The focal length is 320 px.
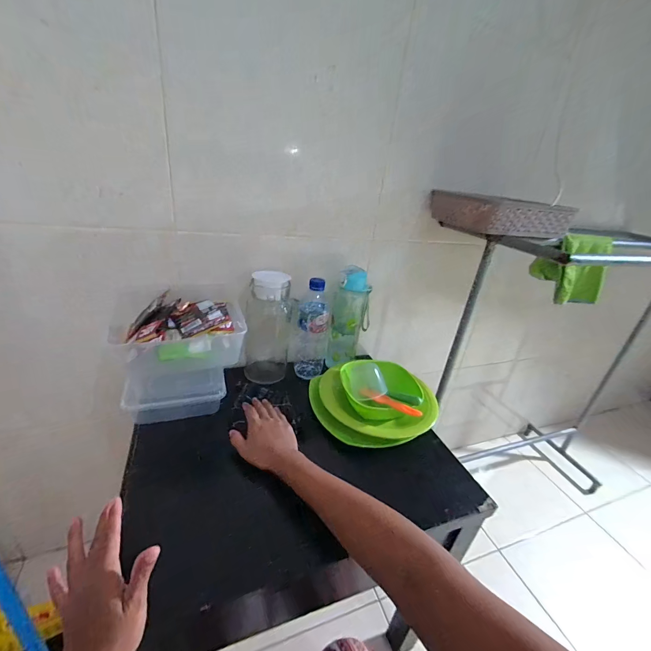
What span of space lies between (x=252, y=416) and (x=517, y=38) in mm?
958

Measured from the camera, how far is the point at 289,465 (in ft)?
1.482

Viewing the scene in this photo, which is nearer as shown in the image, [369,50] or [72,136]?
[72,136]

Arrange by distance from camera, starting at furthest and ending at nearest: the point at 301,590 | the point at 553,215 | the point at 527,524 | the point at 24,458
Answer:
the point at 527,524 → the point at 24,458 → the point at 553,215 → the point at 301,590

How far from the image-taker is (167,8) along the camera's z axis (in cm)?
44.3

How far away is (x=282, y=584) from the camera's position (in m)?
0.525

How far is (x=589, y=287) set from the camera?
0.825m

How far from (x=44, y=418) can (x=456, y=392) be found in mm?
1191

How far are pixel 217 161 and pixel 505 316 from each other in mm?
1384

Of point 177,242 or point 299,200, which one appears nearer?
point 177,242

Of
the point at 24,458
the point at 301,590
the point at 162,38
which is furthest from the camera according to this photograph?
the point at 24,458

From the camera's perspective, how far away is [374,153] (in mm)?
631

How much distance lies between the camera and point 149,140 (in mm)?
507

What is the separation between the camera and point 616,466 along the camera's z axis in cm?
129.8

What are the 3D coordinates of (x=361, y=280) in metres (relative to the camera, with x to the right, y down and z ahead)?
(0.076, -0.095, 0.677)

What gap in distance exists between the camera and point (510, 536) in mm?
1342

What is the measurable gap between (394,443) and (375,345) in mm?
456

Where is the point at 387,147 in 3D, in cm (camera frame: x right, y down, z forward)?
(12.3, -35.4, 63.0)

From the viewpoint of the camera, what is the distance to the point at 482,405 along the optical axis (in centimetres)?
153.0

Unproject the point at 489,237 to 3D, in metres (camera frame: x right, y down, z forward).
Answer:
(0.318, -0.172, 0.617)

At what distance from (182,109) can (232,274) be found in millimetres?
281

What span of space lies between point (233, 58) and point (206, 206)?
231mm

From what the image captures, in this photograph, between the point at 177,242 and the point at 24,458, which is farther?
the point at 24,458
